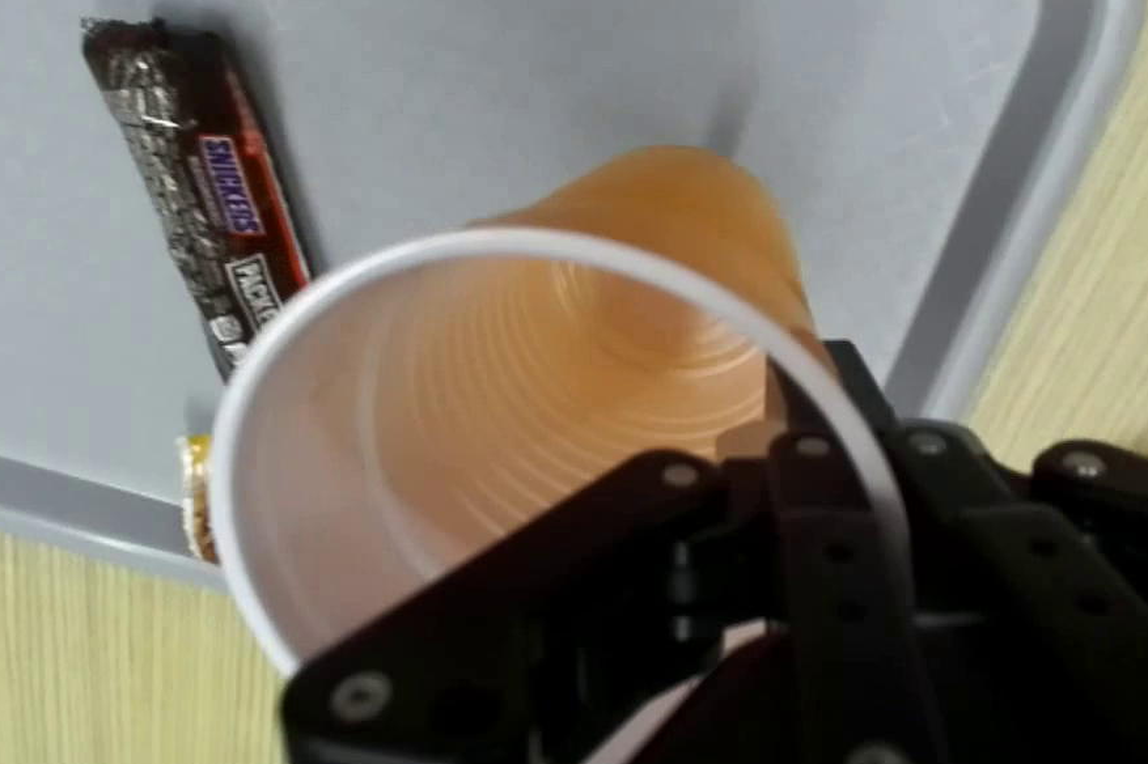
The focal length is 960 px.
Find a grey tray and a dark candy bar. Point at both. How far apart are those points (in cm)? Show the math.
Grey tray: at (508, 9), depth ≈ 26.2 cm
Dark candy bar: at (165, 72), depth ≈ 25.4 cm
Offset across the image ≈ 9.2 cm
Depth offset = 26.2 - 25.4 = 0.8 cm
Total distance = √(offset across the image² + depth offset²) = √(9.2² + 0.8²) = 9.2 cm
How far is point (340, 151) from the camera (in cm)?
28.4
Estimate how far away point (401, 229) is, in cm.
29.3
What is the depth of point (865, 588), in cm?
9.0
